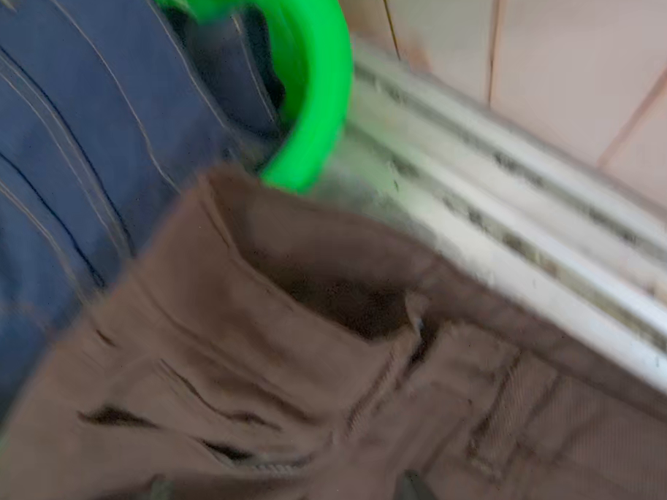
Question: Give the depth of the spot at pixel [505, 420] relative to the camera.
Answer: That's 9.6 in.

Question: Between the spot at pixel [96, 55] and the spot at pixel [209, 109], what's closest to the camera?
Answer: The spot at pixel [209, 109], it seems.

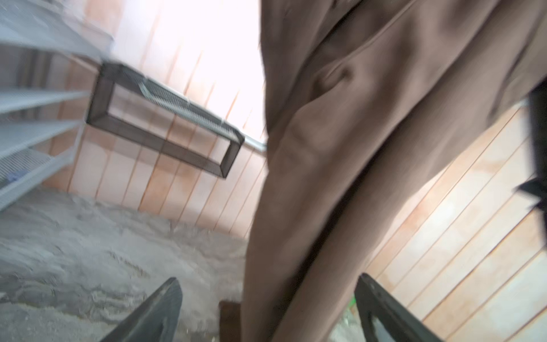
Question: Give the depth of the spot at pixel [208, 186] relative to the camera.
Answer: That's 28.3 in.

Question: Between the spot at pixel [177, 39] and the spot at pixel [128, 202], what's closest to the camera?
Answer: The spot at pixel [177, 39], it seems.

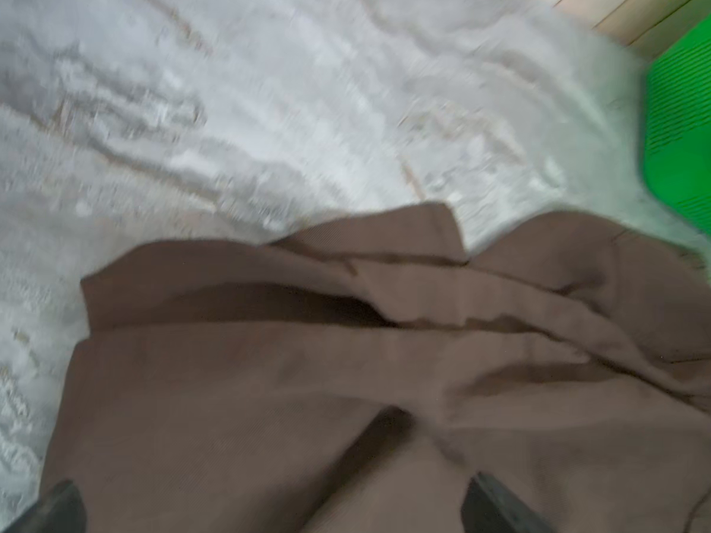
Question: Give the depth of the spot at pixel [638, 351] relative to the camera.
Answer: That's 15.4 in.

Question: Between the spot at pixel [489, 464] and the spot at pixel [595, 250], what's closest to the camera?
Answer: The spot at pixel [489, 464], it seems.

